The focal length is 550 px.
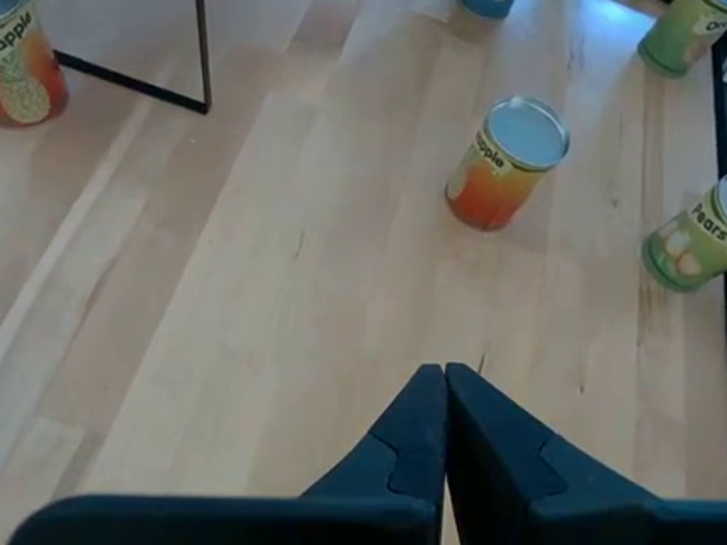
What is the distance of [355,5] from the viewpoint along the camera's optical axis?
57.5 cm

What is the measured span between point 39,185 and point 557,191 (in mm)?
442

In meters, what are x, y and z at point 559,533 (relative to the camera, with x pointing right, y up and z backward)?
(0.018, -0.024, -0.049)

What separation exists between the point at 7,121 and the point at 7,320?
0.524 ft

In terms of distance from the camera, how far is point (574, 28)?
63.5cm

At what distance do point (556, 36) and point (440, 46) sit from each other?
0.492ft

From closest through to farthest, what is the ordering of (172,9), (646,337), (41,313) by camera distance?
(41,313)
(646,337)
(172,9)

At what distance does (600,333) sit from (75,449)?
40.9 centimetres

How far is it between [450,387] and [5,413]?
1.192 ft

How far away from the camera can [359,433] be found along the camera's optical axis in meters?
0.390

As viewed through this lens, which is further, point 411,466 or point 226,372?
point 226,372

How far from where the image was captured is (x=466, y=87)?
55.8 cm

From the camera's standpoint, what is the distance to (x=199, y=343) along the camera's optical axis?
1.298 ft

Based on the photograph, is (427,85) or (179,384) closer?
(179,384)

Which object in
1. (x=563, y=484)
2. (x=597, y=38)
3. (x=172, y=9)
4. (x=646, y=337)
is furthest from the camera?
(x=597, y=38)

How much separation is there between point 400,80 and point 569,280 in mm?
252

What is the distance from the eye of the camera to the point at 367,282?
1.452 ft

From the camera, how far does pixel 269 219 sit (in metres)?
0.449

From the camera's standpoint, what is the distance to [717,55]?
674 mm

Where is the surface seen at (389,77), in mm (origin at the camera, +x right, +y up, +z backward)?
(26, 191, -543)

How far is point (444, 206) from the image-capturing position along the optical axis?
0.489 meters

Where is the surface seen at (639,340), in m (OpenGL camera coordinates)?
(0.243, -0.060, -0.470)
